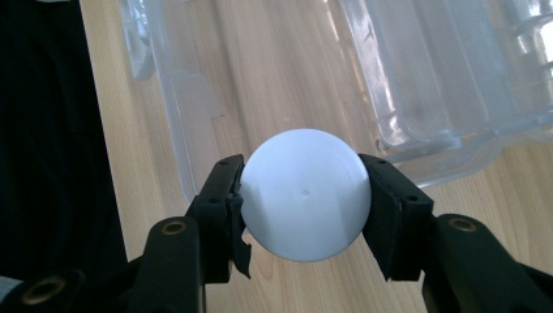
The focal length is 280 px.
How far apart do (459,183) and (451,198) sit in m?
0.02

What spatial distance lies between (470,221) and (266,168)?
5.4 cm

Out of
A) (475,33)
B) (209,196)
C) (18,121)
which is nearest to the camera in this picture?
(209,196)

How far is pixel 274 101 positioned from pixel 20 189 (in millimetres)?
235

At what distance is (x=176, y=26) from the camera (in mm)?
277

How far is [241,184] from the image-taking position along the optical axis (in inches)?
3.39

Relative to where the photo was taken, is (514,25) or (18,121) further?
(514,25)

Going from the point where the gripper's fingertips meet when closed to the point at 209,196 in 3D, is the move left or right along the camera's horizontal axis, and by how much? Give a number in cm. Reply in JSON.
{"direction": "left", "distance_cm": 2.7}

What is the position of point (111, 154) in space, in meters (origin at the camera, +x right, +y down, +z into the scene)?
(-0.152, -0.002, 0.261)

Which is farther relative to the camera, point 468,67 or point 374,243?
point 468,67

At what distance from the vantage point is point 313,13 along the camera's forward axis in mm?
278

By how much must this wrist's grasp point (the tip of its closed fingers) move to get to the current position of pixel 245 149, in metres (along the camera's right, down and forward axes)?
(-0.037, -0.013, 0.149)

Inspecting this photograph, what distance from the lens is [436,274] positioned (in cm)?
6.6

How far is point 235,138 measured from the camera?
0.861 feet

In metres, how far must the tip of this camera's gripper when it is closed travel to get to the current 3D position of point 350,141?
0.16

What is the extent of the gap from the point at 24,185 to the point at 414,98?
0.36 metres

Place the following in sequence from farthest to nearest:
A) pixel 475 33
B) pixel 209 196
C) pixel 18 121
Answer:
pixel 475 33, pixel 18 121, pixel 209 196

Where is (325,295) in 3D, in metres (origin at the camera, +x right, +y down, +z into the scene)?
(0.043, 0.121, 0.245)

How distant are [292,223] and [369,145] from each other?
0.20 m

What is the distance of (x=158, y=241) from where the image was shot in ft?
0.21

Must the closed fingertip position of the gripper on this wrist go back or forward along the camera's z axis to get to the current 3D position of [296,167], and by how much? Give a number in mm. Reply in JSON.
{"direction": "back", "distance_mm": 28}

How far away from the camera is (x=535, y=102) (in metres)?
0.27

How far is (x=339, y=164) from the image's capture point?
3.31 inches

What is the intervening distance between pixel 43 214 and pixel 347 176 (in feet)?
0.97

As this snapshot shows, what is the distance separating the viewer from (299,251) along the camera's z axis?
0.08m

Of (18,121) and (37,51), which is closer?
(18,121)

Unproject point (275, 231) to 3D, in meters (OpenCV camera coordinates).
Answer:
(0.000, 0.022, 0.083)
